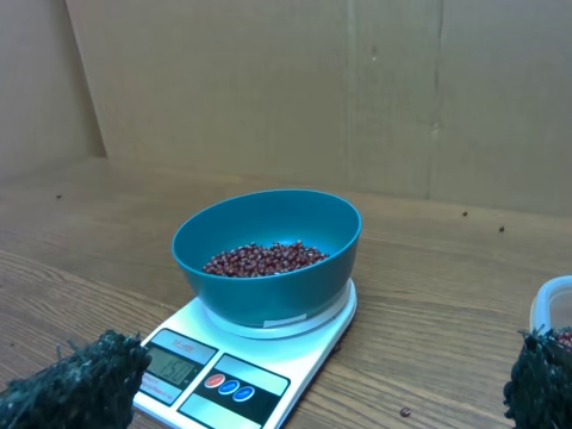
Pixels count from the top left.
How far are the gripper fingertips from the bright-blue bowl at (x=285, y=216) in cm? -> 34.0 cm.
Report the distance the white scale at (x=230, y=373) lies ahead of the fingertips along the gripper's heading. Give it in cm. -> 15.3 cm.
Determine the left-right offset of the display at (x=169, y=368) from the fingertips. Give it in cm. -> 13.4 cm left.
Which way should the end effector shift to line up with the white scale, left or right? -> Left.
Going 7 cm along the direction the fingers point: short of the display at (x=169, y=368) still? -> Yes.
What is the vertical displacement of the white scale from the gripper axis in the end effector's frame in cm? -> 17.2 cm down.
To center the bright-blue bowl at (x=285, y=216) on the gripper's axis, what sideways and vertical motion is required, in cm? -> 5.3 cm left, then 11.1 cm down.
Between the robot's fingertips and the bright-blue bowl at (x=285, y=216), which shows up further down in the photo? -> The robot's fingertips.
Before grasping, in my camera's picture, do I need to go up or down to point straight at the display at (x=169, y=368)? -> Down.
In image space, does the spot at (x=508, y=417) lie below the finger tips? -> Yes.
